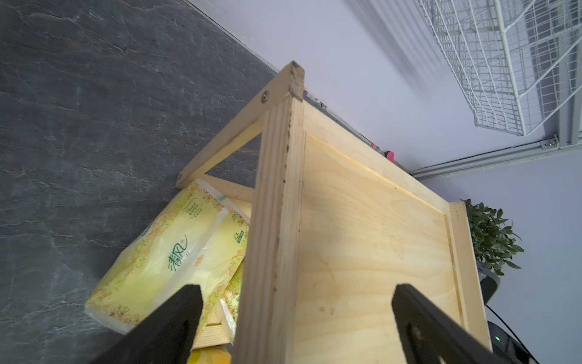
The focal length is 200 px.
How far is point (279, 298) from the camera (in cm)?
6.8
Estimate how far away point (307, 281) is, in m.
0.098
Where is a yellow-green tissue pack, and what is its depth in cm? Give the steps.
Position in the image: (191, 247)
Edge pixels: (135, 239), (217, 300)
Size in pixels = sqrt((217 - 135)^2 + (300 - 239)^2) = 102 px
Physical size ≈ 9.5 cm
Depth = focal length * physical size / size in pixels = 200 * 9.5 / 102 = 18.6 cm
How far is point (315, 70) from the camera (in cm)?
44.0
